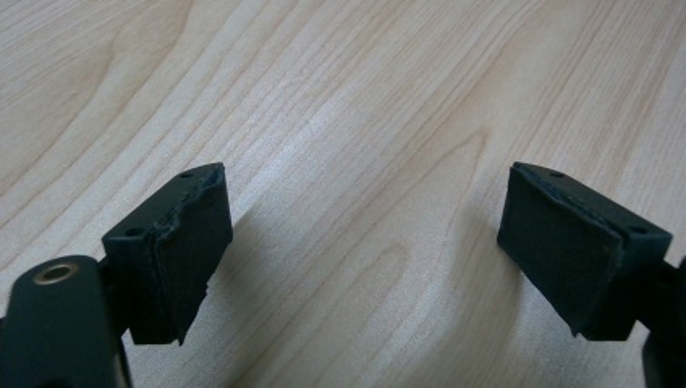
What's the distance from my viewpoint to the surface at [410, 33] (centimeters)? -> 13.3 cm
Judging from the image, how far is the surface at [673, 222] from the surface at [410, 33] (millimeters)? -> 105 mm
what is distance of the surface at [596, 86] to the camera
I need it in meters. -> 0.125 m
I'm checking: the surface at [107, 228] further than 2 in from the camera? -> Yes
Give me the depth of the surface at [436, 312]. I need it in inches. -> 3.7 in
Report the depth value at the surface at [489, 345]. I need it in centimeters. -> 9.0 cm
